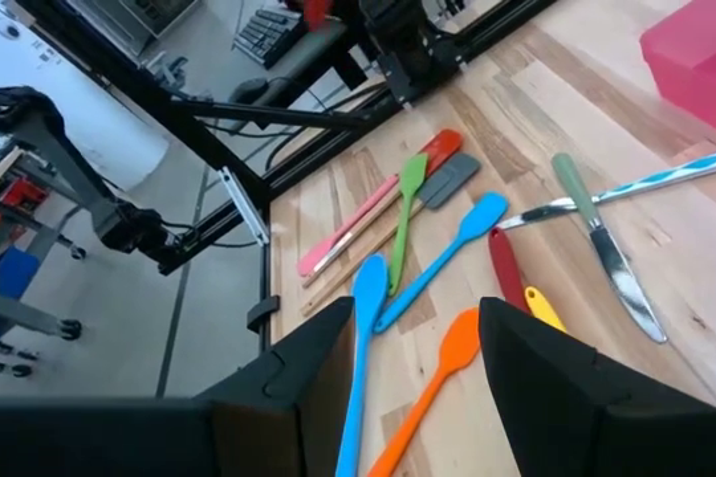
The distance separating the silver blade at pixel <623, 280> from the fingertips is 12.6 inches.
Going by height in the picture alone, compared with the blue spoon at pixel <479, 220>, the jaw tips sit lower.
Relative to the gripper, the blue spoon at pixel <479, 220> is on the right.
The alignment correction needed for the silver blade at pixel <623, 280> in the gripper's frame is 7.7 inches right and 4.0 inches down.
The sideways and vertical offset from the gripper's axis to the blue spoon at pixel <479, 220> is 4.0 inches right and 3.7 inches down.
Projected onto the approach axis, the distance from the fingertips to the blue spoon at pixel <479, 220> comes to 14.4 inches.
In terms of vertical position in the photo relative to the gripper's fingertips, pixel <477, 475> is further down.
